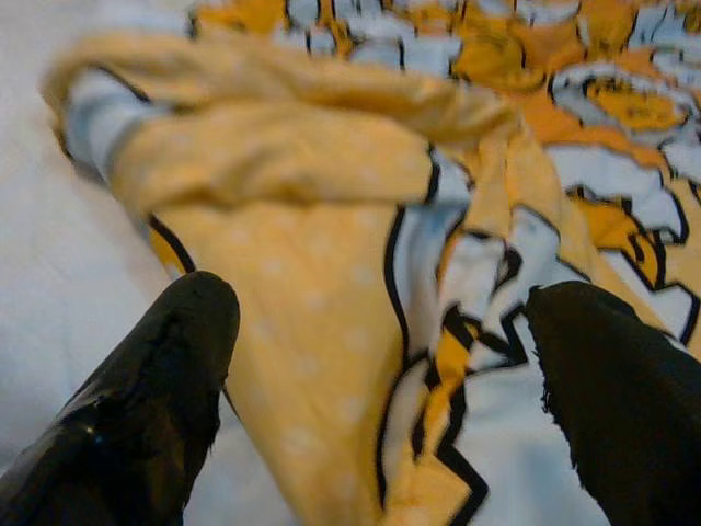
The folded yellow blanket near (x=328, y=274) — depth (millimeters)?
roughly 222 millimeters

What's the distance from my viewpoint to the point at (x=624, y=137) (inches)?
roughly 17.2 inches

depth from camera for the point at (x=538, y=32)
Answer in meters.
roughly 0.566 meters

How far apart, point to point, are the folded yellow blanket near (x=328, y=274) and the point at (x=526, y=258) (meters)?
roughly 0.098 meters

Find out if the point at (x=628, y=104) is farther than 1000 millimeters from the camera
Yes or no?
no

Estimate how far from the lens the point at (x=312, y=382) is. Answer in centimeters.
roughly 19.9 centimeters

